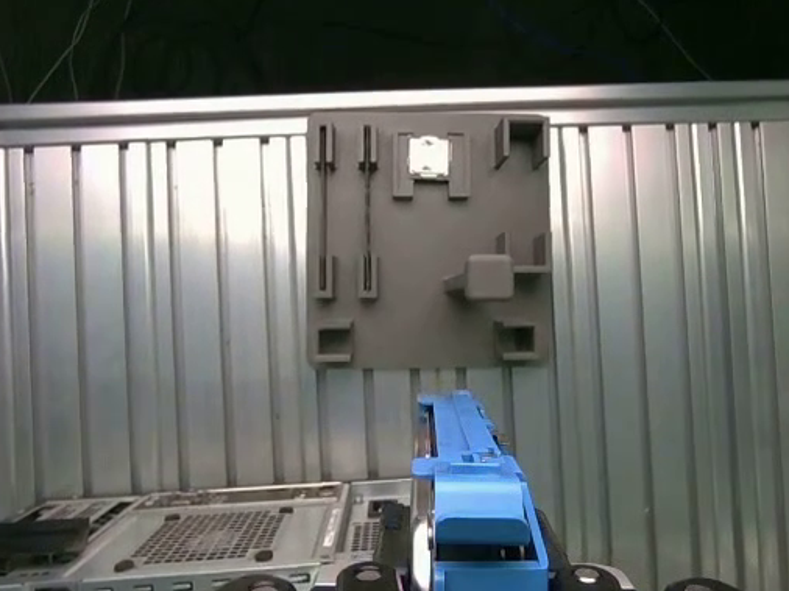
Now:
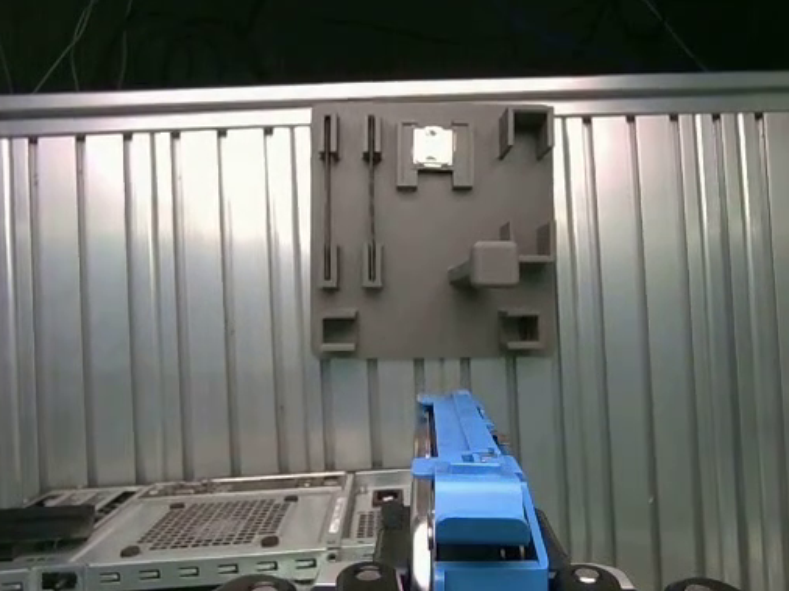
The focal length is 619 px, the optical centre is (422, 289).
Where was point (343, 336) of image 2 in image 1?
[339, 346]
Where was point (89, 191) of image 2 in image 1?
[85, 200]
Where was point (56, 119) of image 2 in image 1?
[52, 129]
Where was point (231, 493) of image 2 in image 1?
[226, 504]
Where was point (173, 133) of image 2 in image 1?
[169, 142]
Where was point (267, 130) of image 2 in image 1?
[263, 139]
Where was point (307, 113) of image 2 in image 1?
[303, 122]
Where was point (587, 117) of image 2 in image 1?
[583, 127]
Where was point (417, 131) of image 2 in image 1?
[412, 141]
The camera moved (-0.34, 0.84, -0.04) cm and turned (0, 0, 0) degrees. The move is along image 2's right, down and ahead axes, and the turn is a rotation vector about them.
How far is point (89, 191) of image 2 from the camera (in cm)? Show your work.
Same point in image 1: (85, 200)
Lens distortion: small
Corrected for the turn = (85, 200) rotated by (0, 0, 0) degrees = (85, 200)
Parallax in y = 200 - 191 = 9 px, too small to triangulate
Depth ≈ 52.3 cm
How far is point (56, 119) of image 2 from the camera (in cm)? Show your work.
Same point in image 1: (52, 129)
Lens distortion: small
Corrected for the turn = (52, 129) rotated by (0, 0, 0) degrees = (52, 129)
Parallax in y = 129 - 119 = 10 px
Pixels from centre = 129 - 289 = -160 px
Depth = (focal length * move down - pixels from centre * move ahead) / parallax = (619 * 0.84 - (-160) * (-0.04)) / 10 = (519.96 - 6.4) / 10 = 513.56 / 10 = 51.4 cm
